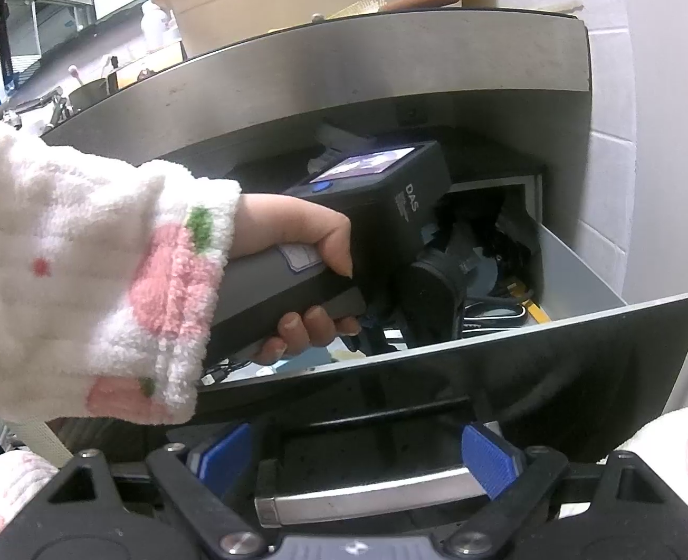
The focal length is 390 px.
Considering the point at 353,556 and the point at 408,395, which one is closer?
the point at 353,556

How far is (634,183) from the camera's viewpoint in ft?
0.894

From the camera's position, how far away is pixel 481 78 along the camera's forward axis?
0.974 ft

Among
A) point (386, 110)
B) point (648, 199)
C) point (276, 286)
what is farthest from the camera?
point (386, 110)

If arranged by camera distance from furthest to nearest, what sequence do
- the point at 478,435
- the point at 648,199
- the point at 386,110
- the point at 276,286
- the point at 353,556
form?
the point at 386,110
the point at 648,199
the point at 276,286
the point at 478,435
the point at 353,556

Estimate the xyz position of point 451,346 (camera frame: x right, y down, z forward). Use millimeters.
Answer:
(59, 36, 206)

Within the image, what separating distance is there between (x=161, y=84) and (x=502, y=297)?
434 mm

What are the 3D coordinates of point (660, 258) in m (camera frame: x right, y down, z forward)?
(0.267, -0.029, 0.255)

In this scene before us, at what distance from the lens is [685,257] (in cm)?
22.1

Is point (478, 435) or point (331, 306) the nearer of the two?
point (478, 435)

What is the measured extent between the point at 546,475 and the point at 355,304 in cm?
15.0

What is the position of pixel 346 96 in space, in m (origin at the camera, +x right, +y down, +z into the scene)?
(0.001, -0.154, 0.304)

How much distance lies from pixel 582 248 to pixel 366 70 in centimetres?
30.2

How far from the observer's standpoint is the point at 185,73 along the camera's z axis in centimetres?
28.3

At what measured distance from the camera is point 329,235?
191mm

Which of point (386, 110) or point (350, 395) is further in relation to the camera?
point (386, 110)

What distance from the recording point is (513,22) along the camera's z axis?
0.887 feet

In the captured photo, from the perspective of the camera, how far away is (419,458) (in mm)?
210

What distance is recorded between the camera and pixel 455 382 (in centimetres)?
21.6

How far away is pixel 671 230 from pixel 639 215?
44 millimetres

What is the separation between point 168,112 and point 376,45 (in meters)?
0.183

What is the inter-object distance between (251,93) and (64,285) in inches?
9.20

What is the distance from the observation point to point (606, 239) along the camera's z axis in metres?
0.340
